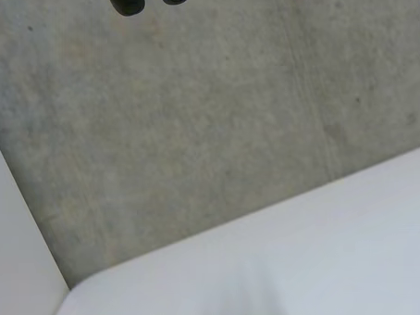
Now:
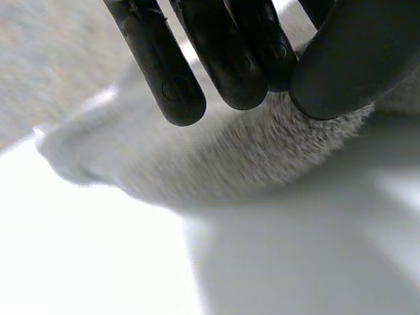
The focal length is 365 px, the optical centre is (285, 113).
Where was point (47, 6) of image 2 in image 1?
[204, 153]
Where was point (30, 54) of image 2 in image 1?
[182, 186]
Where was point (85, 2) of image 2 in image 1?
[231, 153]
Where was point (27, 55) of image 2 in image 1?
[180, 186]
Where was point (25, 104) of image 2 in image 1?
[167, 222]
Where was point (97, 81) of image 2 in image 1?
[222, 213]
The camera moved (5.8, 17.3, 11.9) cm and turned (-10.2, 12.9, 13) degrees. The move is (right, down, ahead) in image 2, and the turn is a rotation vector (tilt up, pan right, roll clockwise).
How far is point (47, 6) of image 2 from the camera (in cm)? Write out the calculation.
In image 1: (204, 153)
Lens distortion: small
With the camera's turn undone = (204, 153) rotated by (10.2, -12.9, -13) degrees = (118, 117)
Parallax in y = 117 − 6 = 111 px
Pixels from centre = 117 − 113 = 4 px
Depth = (focal length × move down − pixels from centre × move ahead) ÷ parallax = (365 × 17.3 − 4 × 11.9) ÷ 111 = (6314.5 − 47.6) ÷ 111 = 6266.9 ÷ 111 = 56.5 cm
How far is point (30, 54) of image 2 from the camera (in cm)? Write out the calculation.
In image 1: (182, 186)
Lens distortion: small
With the camera's turn undone = (182, 186) rotated by (10.2, -12.9, -13) degrees = (104, 156)
Parallax in y = 156 − 54 = 102 px
Pixels from centre = 156 − 113 = 43 px
Depth = (focal length × move down − pixels from centre × move ahead) ÷ parallax = (365 × 17.3 − 43 × 11.9) ÷ 102 = (6314.5 − 511.7) ÷ 102 = 5802.8 ÷ 102 = 56.9 cm
